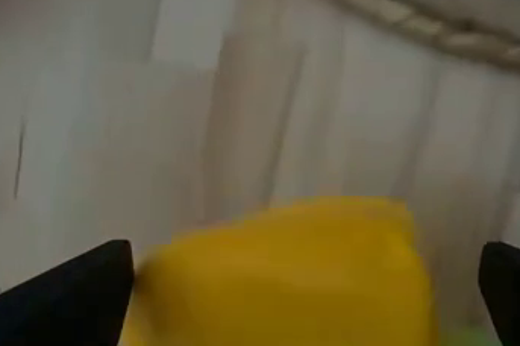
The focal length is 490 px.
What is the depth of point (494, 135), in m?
0.14
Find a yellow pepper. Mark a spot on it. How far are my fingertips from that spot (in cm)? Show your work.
Where the fingertips would meet: pixel (317, 268), depth ≈ 11.0 cm
Yellow pepper: pixel (284, 322), depth ≈ 8.8 cm
Forward = object depth − fingertip depth = 8.8 − 11.0 = -2.2 cm
Right of the fingertips ≈ -0.8 cm
Down from the fingertips ≈ 0.6 cm
Distance = √(forward² + right² + down²) = √((-2.2)² + (-0.8)² + 0.6²) = 2.4 cm
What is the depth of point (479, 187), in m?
0.14
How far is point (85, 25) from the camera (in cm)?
15.4
